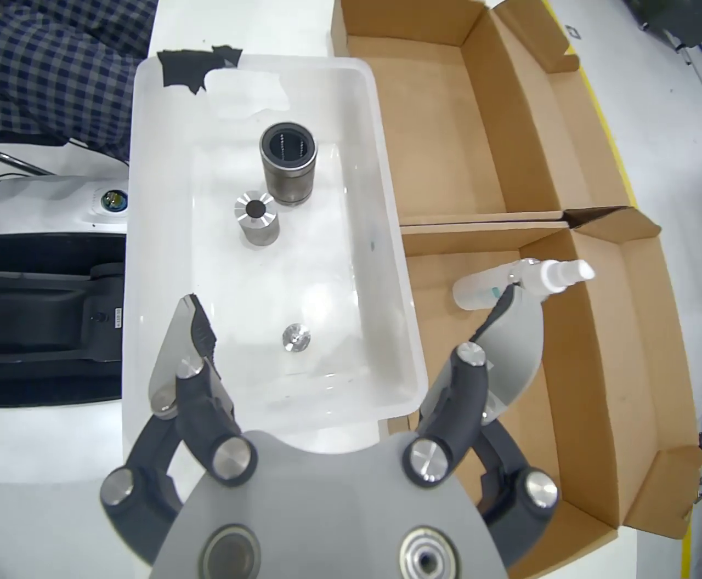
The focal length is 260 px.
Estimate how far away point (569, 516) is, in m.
0.259
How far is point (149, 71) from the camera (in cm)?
19.3
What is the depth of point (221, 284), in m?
0.264
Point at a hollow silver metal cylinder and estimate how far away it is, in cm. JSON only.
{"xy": [288, 147], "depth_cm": 24.2}
